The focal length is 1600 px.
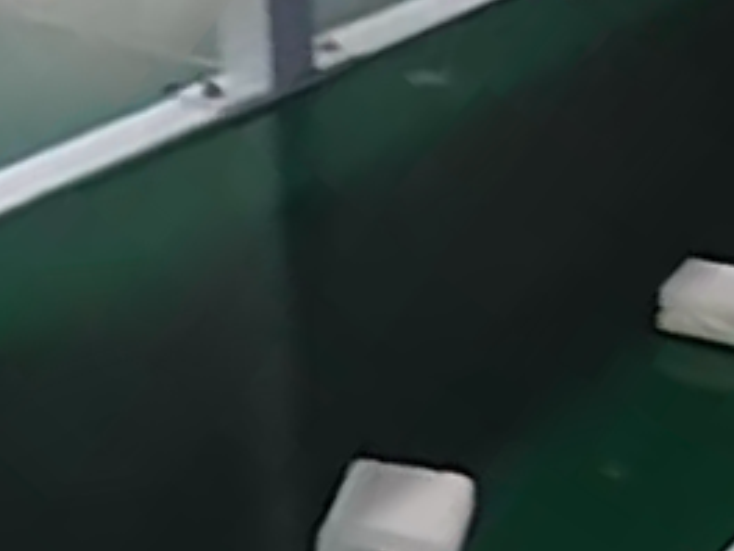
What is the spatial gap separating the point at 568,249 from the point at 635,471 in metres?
0.372

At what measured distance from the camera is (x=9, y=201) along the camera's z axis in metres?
0.832

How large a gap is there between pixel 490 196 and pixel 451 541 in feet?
1.477

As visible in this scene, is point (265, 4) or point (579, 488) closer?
point (579, 488)

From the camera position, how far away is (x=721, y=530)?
1.872 ft

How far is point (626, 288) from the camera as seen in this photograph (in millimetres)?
946

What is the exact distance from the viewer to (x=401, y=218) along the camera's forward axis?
2.989 ft

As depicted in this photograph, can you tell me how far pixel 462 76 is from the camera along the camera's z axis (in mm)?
929

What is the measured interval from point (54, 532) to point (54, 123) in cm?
39.1

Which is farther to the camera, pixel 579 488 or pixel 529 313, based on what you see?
pixel 529 313

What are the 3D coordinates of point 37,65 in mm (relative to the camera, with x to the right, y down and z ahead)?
(-205, -131, 987)

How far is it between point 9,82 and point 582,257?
370 mm

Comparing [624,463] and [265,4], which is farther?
[265,4]

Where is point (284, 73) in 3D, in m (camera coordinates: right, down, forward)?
(-0.046, -0.114, 0.907)

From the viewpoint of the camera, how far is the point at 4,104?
1000 millimetres

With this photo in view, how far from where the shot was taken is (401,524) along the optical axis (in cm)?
50.5

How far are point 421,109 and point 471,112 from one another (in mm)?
33

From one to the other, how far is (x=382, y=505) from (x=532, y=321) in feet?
1.400

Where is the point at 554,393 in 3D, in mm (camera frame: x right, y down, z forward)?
(107, 67, 923)

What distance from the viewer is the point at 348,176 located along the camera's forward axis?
2.949 ft

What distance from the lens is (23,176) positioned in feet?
2.748
